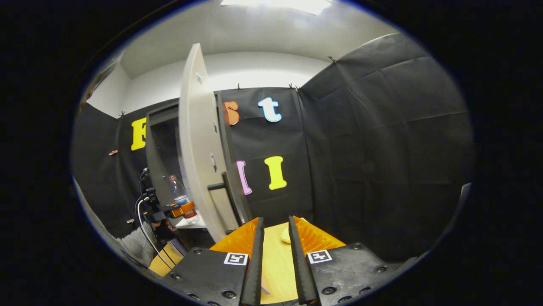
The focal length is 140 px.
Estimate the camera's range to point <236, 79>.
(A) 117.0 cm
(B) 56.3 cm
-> (A)
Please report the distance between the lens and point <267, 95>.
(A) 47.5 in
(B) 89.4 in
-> (A)
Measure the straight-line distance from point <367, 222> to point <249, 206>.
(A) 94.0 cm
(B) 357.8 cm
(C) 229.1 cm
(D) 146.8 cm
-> (A)
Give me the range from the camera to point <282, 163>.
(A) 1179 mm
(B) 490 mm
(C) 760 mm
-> (A)
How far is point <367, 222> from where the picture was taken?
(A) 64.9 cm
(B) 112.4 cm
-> (A)
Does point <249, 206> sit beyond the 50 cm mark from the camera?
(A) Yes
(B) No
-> (A)
